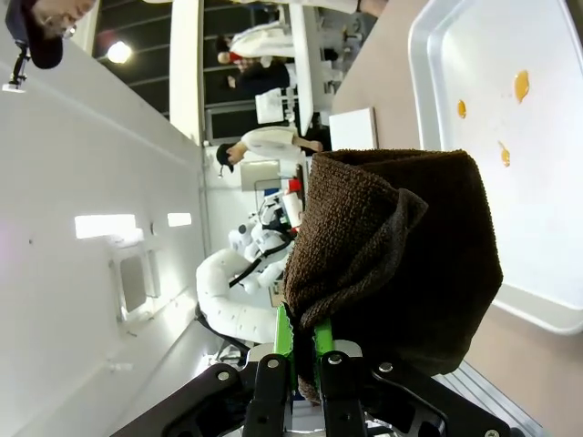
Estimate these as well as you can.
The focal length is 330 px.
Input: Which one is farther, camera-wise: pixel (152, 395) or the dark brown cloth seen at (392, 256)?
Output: Pixel (152, 395)
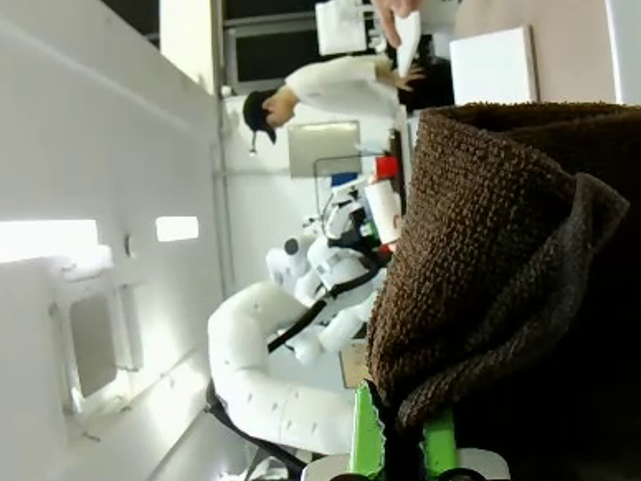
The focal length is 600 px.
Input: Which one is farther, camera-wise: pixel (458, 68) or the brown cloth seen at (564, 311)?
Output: Pixel (458, 68)
